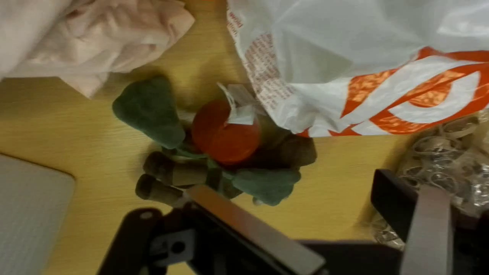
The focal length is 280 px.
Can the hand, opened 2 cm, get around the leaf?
nope
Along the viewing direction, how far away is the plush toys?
Roughly 29 cm.
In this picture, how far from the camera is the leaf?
It's 28 cm away.
